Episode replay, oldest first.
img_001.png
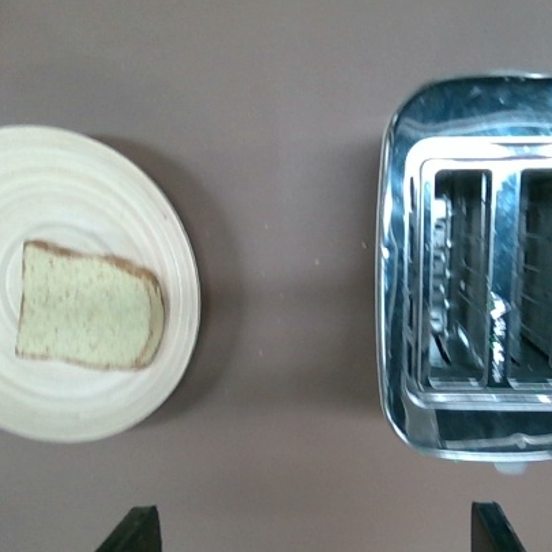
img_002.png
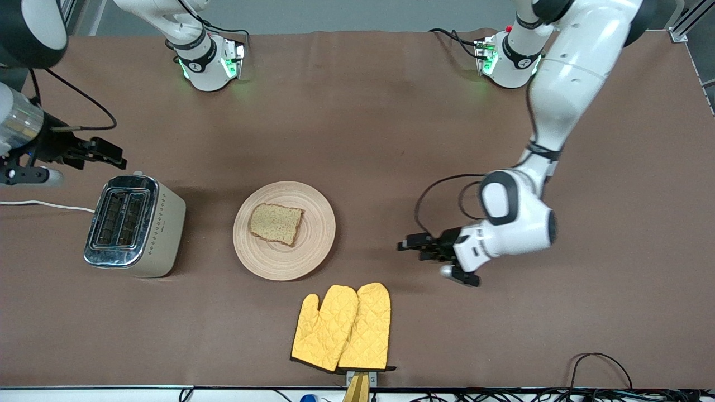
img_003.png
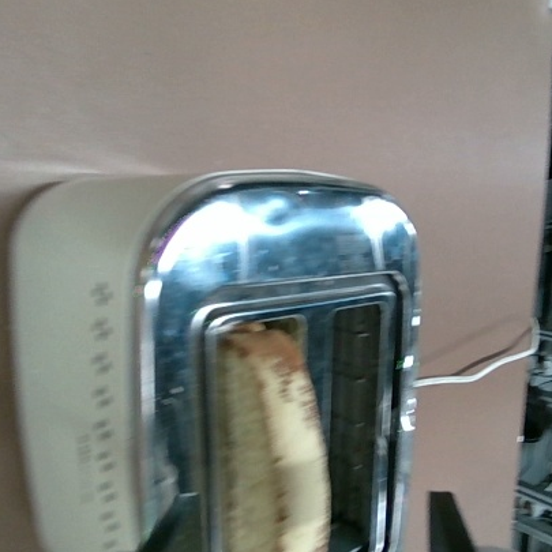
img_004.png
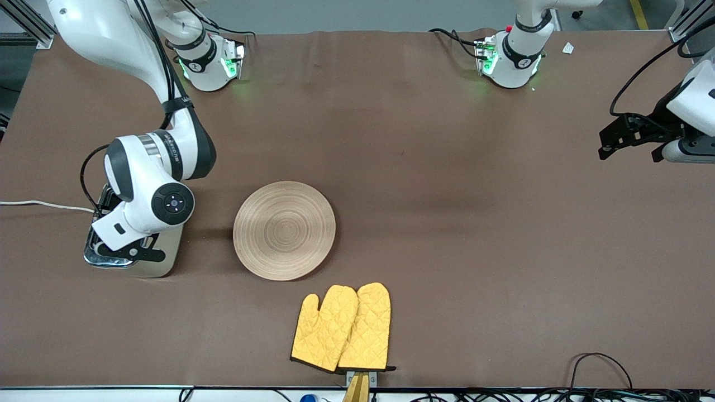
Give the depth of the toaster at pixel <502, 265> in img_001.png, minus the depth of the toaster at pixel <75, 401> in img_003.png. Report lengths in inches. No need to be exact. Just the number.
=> 4
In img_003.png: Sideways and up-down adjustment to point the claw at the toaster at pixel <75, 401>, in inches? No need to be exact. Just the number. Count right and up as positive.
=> (-4, +1)
